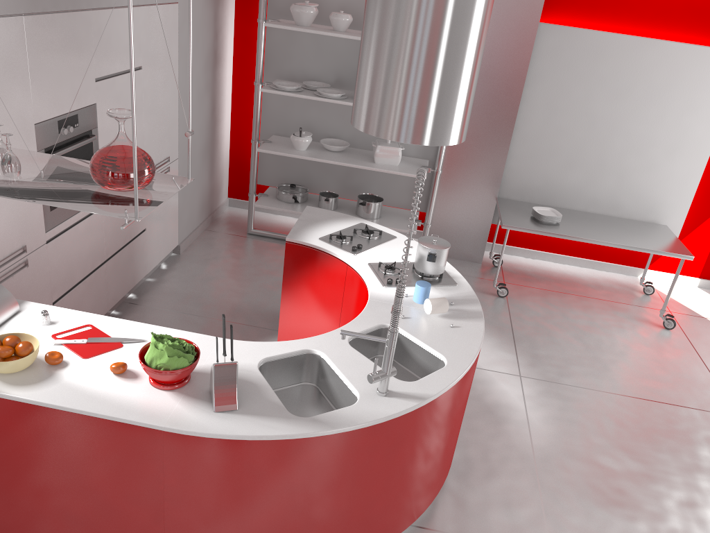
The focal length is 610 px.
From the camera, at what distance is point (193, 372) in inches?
97.7

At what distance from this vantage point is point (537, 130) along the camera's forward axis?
5459 millimetres

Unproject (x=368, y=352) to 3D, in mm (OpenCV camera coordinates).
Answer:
(66, 420, 3019)

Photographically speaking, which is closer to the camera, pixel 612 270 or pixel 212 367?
pixel 212 367

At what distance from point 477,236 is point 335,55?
212 cm

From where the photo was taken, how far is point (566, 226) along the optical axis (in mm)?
5221

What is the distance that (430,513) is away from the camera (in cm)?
312

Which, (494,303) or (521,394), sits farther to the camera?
(494,303)

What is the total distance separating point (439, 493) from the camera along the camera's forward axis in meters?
3.24

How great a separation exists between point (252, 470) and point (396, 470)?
646 millimetres

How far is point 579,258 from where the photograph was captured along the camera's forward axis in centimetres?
619

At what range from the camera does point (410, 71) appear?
2.99 meters

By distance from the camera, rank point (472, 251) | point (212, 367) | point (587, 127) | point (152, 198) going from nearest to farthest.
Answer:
1. point (152, 198)
2. point (212, 367)
3. point (587, 127)
4. point (472, 251)

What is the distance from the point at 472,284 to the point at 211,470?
3.70 meters

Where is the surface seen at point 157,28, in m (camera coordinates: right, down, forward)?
(-1.36, -1.63, 4.22)

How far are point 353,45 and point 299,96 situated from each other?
77 cm

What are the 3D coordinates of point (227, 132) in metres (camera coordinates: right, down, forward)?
(-1.27, -1.32, 6.09)

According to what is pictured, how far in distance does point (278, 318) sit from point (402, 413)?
2.32m

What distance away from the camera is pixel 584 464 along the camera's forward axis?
11.8 ft

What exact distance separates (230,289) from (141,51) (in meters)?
1.87

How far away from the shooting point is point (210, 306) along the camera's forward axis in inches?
183

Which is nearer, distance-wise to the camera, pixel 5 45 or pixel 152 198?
pixel 152 198

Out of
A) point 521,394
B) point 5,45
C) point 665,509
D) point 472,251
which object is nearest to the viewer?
point 5,45
